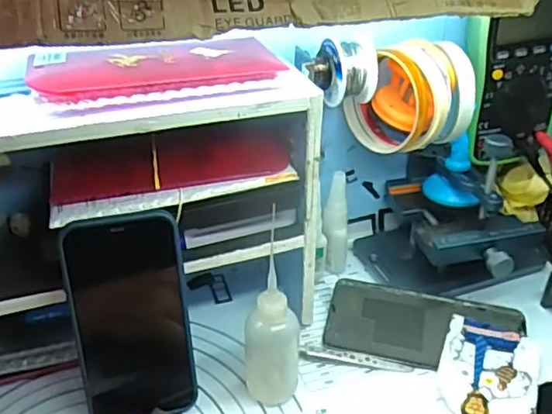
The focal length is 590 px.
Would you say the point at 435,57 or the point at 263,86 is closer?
the point at 263,86

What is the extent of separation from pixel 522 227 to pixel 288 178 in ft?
0.70

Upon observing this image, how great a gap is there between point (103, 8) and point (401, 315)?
0.33 m

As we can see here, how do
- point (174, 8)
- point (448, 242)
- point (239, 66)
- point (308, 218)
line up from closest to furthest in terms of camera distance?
1. point (174, 8)
2. point (239, 66)
3. point (308, 218)
4. point (448, 242)

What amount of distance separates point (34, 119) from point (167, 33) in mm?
116

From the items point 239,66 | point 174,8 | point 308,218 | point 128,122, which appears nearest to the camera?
point 174,8

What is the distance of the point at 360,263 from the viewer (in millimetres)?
560

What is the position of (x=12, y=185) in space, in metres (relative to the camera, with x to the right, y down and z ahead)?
(-0.199, -0.016, 0.447)

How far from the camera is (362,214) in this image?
0.58 meters

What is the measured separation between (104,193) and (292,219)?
13.9cm

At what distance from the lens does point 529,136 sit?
540 mm

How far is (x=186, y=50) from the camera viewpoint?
0.41 m

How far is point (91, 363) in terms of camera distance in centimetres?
54.0

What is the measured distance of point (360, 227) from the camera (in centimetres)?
58.5

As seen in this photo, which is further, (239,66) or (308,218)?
(308,218)

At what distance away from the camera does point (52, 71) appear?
1.215ft

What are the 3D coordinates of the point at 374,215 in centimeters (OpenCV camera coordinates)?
(9.7, 0.9, 58.3)

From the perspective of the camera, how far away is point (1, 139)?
0.34 metres

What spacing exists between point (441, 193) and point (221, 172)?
0.20 meters

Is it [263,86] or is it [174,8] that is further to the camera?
[263,86]

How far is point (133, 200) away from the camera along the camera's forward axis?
393 millimetres

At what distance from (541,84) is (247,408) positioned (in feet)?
1.19

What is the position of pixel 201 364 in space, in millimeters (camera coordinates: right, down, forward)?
(-57, 122, 459)
